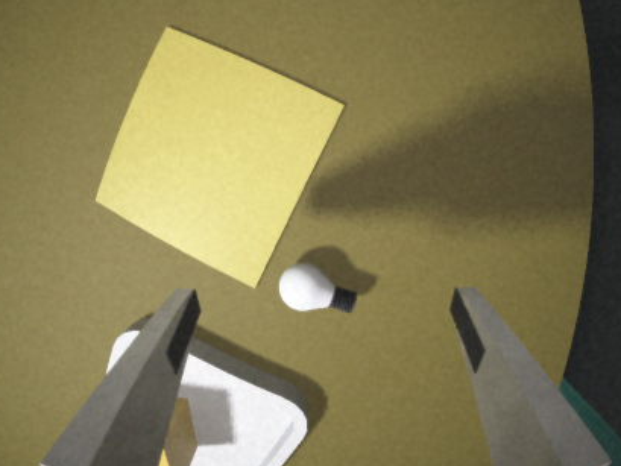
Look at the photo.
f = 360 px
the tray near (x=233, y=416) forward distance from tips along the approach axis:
1.0 in
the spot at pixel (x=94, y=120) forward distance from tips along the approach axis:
3.1 in
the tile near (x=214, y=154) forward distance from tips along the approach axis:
2.8 in
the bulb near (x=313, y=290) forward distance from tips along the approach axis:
1.4 in
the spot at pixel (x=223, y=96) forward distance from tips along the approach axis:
3.1 in
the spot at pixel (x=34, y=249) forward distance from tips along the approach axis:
2.2 in
